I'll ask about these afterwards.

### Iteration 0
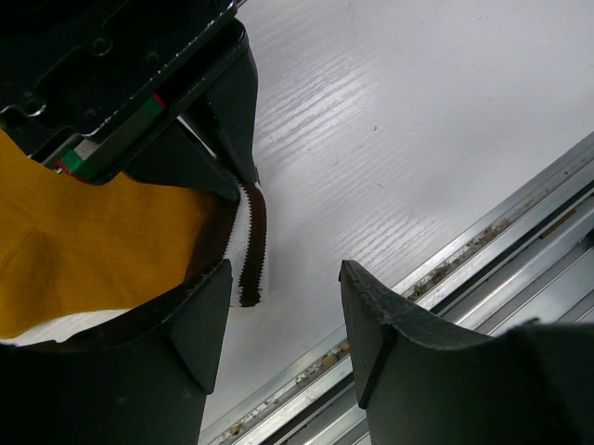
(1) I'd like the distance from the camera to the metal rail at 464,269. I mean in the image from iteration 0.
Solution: 20.9 cm
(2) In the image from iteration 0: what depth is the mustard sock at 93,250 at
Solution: 18.3 cm

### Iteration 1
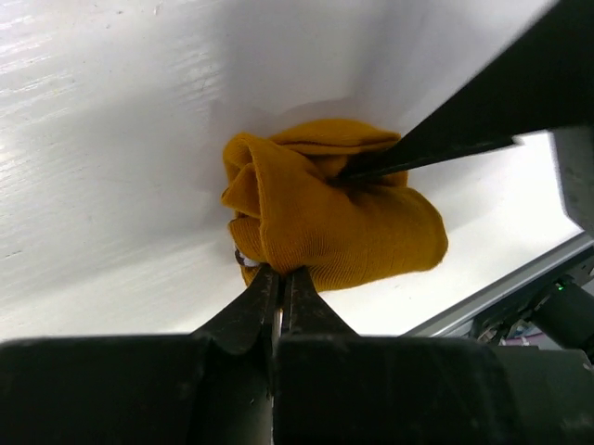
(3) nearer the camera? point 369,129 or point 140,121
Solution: Point 140,121
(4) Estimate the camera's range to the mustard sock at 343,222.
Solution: 12.7 cm
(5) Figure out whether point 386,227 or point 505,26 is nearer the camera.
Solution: Point 386,227

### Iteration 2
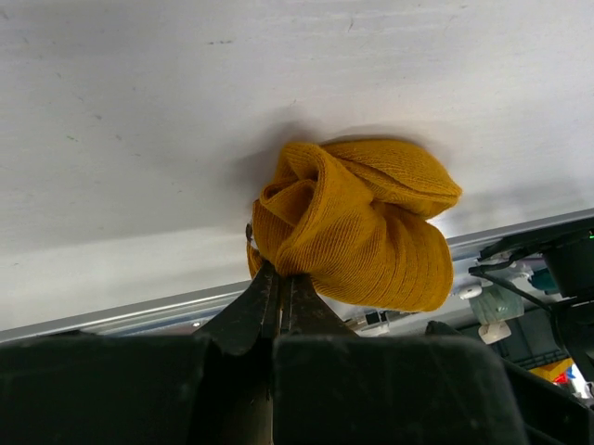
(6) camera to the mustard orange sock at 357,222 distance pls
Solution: 12.1 cm
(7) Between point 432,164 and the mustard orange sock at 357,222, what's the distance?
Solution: 3.6 cm

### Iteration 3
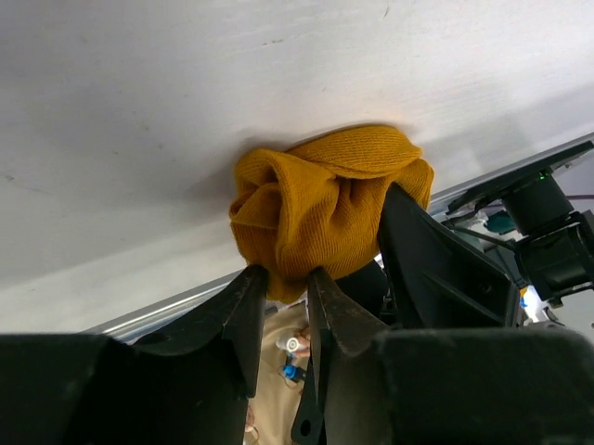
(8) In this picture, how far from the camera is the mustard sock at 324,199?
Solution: 13.1 cm
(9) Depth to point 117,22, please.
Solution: 5.5 cm
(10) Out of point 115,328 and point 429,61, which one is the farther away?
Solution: Point 115,328
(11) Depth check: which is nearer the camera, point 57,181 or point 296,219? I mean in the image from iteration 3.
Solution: Point 57,181
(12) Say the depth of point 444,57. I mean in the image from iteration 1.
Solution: 15.7 cm

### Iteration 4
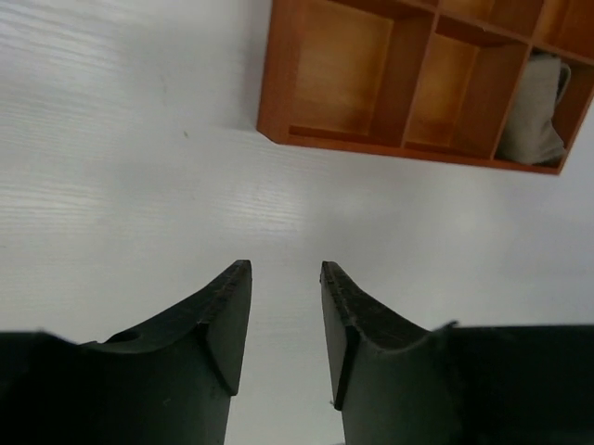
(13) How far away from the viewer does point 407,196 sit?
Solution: 31.7 cm
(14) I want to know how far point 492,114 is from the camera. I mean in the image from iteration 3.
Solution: 17.9 cm
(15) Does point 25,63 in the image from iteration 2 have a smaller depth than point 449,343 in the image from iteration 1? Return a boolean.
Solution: False
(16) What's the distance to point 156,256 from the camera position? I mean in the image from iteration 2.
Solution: 17.5 cm
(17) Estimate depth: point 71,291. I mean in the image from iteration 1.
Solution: 14.3 cm
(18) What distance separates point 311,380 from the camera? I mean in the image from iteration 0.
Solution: 20.0 cm
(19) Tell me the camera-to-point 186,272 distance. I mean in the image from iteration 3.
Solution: 21.0 cm
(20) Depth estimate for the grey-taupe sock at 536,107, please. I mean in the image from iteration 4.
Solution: 27.0 cm
